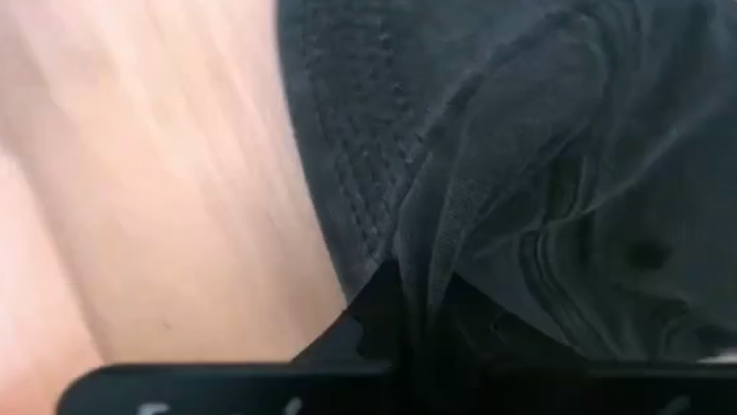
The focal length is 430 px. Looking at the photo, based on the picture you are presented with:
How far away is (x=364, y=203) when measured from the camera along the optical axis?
5.82 inches

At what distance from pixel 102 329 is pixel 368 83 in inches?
5.16

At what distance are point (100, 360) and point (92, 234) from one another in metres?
0.04

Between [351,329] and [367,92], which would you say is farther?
[367,92]

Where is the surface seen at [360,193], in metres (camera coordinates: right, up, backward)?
(-0.003, 0.005, -0.149)

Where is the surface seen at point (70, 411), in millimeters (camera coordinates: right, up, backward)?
(-26, -17, -36)

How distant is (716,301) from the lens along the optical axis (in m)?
0.17

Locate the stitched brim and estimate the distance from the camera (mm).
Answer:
(344, 139), 156 mm

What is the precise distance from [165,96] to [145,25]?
29 mm

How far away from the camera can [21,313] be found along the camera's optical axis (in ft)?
0.49

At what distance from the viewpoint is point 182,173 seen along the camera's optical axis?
157 mm

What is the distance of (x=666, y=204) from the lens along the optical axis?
0.555 ft

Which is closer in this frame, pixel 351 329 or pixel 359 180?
pixel 351 329

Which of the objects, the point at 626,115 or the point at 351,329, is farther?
the point at 626,115

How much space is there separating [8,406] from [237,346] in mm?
80

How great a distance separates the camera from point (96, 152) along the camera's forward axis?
0.512 ft

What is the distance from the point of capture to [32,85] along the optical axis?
0.16m

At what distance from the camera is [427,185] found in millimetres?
132
